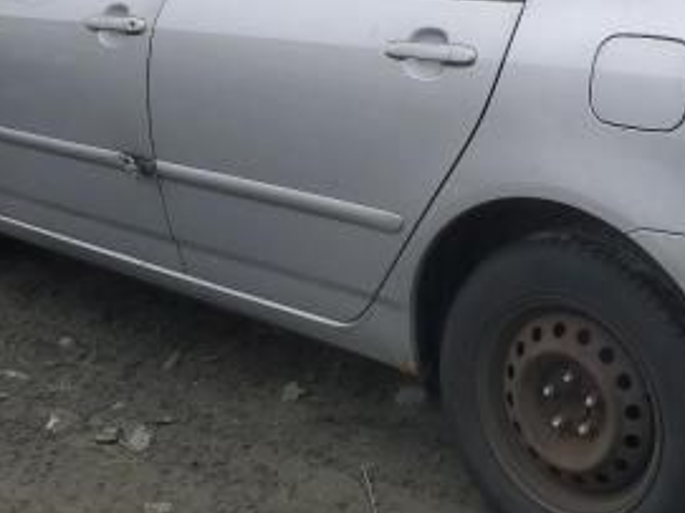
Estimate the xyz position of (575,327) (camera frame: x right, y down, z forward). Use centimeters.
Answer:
(46, 14, 266)

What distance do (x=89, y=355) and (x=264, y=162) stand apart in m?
1.14

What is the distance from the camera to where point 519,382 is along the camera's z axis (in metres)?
2.81

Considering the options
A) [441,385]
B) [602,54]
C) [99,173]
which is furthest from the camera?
[99,173]

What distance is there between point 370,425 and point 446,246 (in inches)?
32.7

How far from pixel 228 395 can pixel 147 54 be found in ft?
3.14

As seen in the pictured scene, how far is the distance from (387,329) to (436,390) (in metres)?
0.45

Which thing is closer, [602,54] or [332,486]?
[602,54]

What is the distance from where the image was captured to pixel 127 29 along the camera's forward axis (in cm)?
344

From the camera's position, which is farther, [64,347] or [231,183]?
[64,347]

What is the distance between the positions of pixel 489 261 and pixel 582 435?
0.40 meters

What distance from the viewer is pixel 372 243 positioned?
2.97 meters

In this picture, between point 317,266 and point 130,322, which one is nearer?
point 317,266

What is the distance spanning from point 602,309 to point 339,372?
1.42 meters

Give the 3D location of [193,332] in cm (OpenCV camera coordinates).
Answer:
(-44, 22, 416)

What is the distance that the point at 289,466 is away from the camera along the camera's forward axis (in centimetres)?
335

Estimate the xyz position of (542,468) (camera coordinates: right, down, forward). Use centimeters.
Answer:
(42, 44, 285)

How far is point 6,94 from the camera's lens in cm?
389

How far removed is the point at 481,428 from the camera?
293cm

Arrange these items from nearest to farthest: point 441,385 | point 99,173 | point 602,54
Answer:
1. point 602,54
2. point 441,385
3. point 99,173

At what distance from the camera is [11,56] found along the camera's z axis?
12.6 feet

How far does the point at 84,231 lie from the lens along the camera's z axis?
3825 millimetres

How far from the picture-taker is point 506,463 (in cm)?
291
